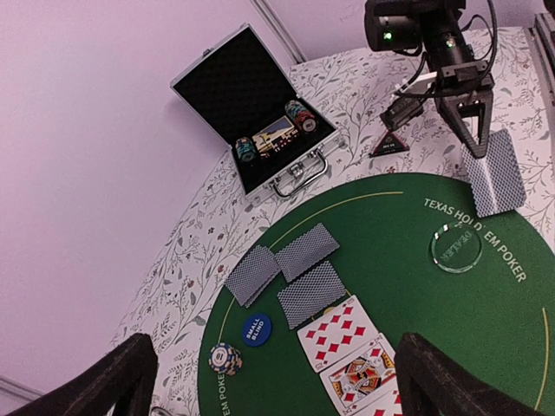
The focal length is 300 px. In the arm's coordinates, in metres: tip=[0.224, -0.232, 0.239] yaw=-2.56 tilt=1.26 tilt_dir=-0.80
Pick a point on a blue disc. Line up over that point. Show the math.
Blue disc: pixel (257, 328)
Spot straight below the gripper: (396, 392)
Offset right in the image ~ -0.169 m
Offset up in the image ~ 0.110 m
Image right, in the arm's axes = (cos(yaw), sin(yaw)) = (cos(-2.56), sin(-2.56)) = (-0.836, -0.549)
Image up, in the arm's axes = (-sin(yaw), cos(yaw)) = (0.549, -0.836)
Move = offset right * image right + offset up * image up = -0.169 * (-0.836, -0.549) + 0.110 * (0.549, -0.836) = (0.202, 0.001) m
Goal = tip + move = (0.224, -0.232) + (0.202, 0.001) = (0.426, -0.231) m
Length of the move = sqrt(0.202**2 + 0.001**2) = 0.202 m
Lined up to begin with (within 0.02 m)? 0.202 >= 0.02, so no
